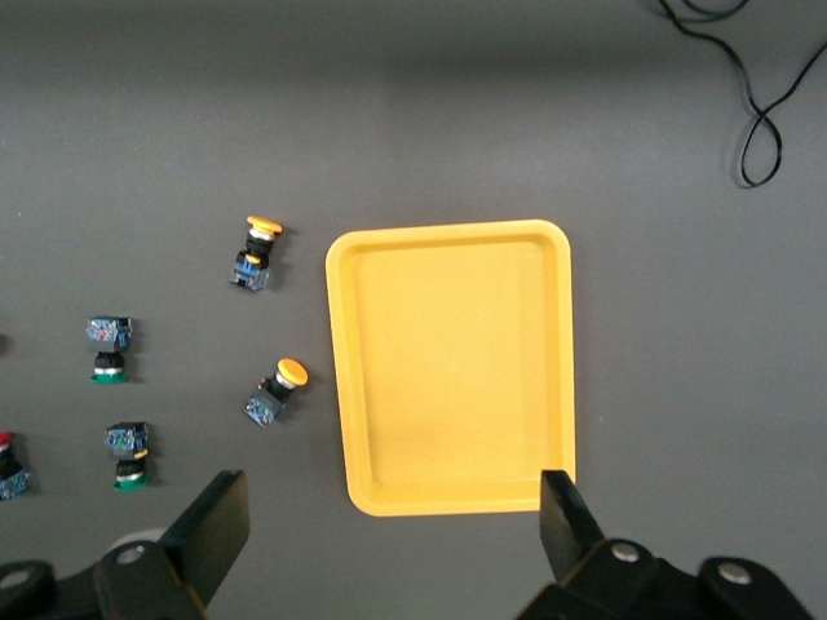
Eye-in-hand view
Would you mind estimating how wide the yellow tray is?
10.5 inches
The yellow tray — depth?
23.2 inches
